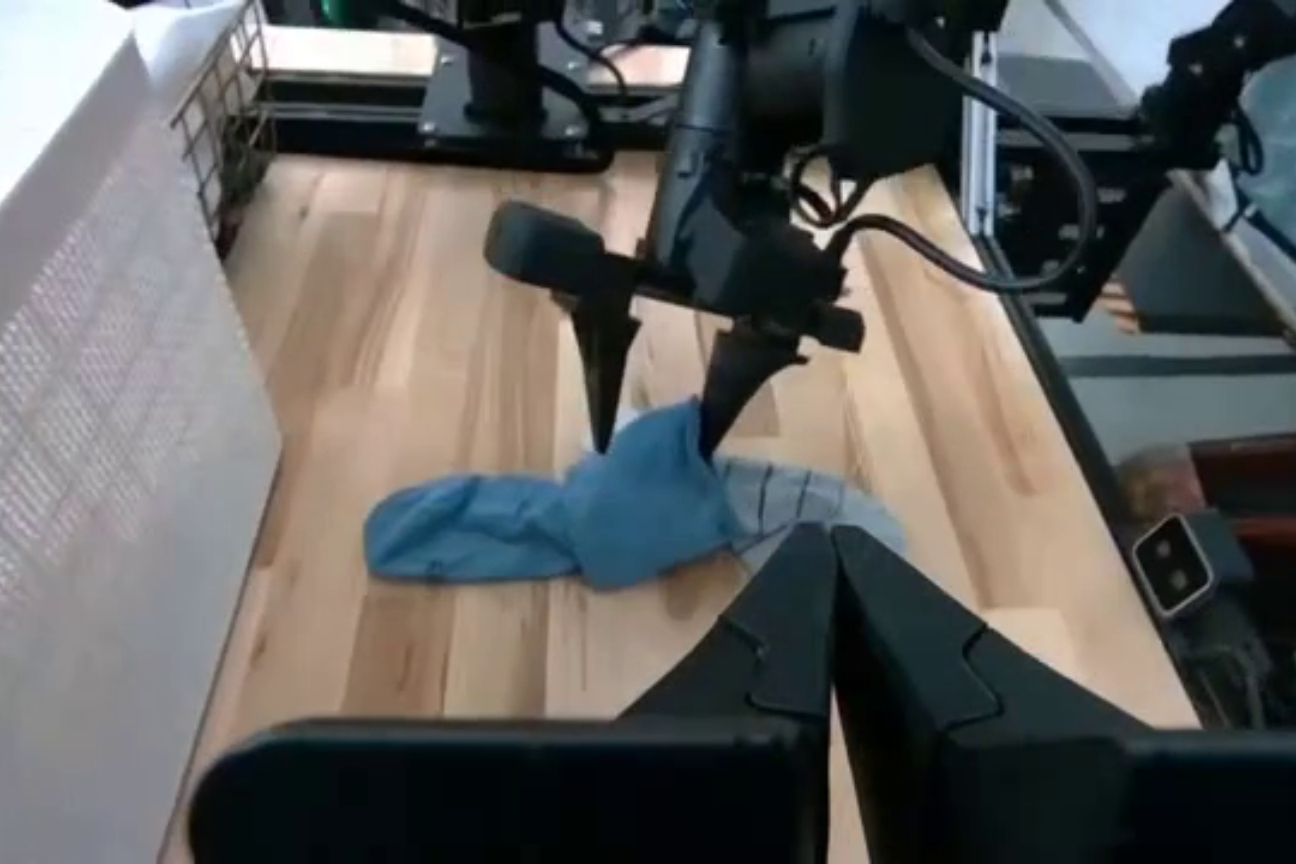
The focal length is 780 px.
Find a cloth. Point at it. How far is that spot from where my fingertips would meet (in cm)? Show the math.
Where the fingertips would meet: at (828, 574), depth: about 11.0 cm
Cloth: at (646, 507), depth: about 38.3 cm
Ahead = object depth - fingertip depth = 38.3 - 11.0 = 27.3 cm
Right of the fingertips: about -6.4 cm
Down from the fingertips: about 1.5 cm
Total distance = sqrt(ahead^2 + right^2 + down^2) = sqrt(27.3^2 + (-6.4)^2 + 1.5^2) = 28.1 cm
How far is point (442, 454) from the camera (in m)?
0.430
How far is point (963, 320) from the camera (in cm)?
55.7
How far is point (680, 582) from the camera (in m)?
0.397
